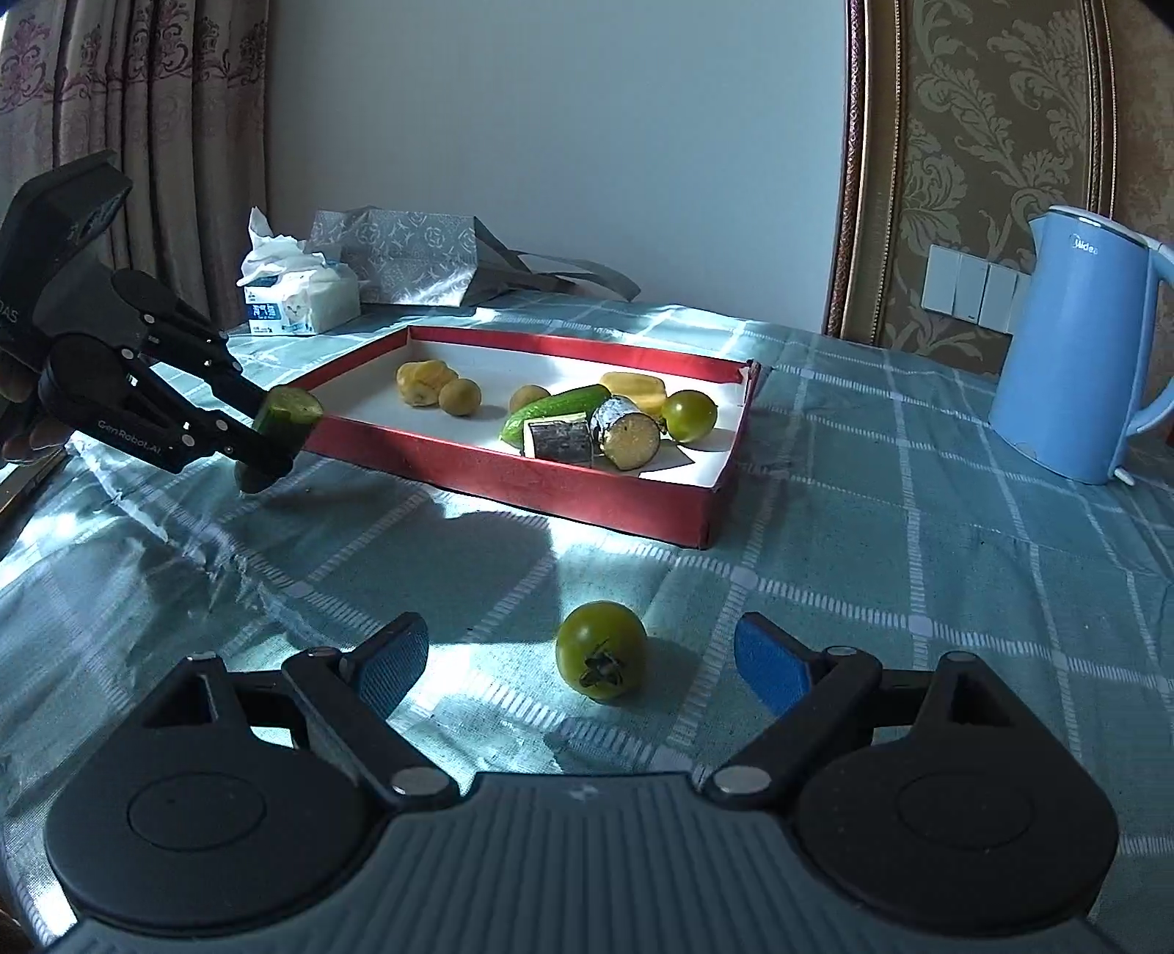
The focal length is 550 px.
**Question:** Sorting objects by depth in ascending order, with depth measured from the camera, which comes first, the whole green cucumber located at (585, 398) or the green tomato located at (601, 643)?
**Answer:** the green tomato

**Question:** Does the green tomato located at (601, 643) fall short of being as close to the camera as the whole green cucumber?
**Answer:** no

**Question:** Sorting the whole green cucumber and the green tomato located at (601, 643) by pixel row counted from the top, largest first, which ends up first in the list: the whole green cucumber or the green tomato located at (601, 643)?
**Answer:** the green tomato

